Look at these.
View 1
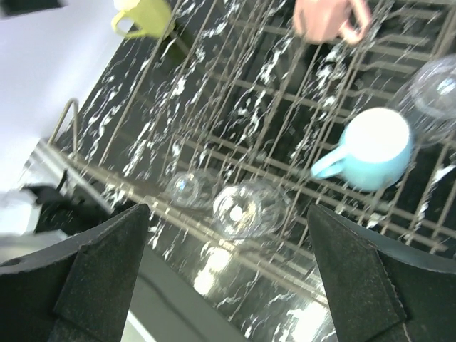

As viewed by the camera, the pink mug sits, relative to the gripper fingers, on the right.
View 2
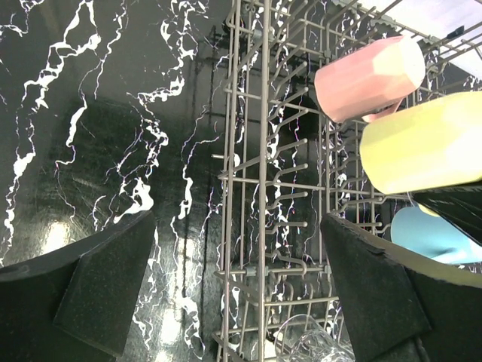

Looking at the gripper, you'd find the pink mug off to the right in this shot.
